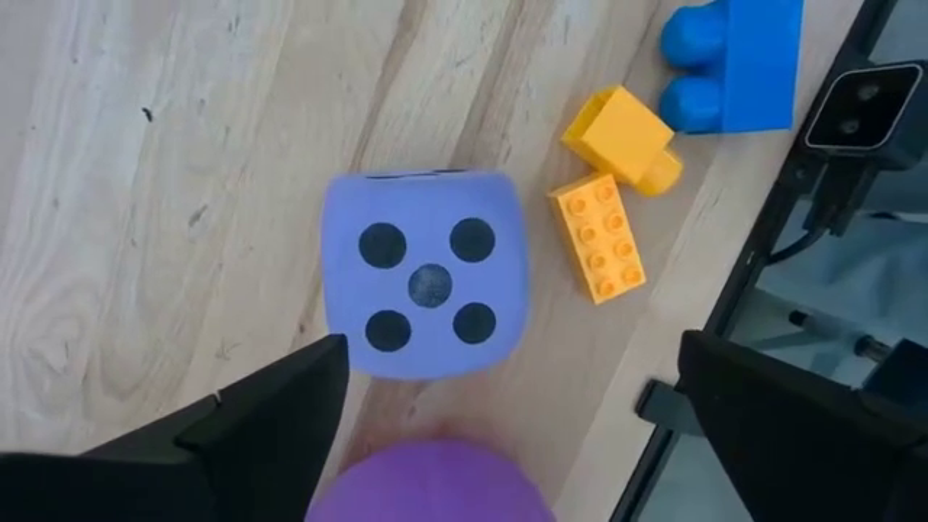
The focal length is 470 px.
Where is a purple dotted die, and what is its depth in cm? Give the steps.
Position in the image: (421, 276)
Endpoints: (420, 173), (430, 377)
Size in the image = √((430 - 420)² + (377 - 173)²) = 204 px
Real size ≈ 7.9 cm
Depth = focal length · real size / size in the image = 470 · 7.9 / 204 = 18.2 cm
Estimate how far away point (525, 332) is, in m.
0.27
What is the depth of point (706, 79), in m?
0.23
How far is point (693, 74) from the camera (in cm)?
23.7
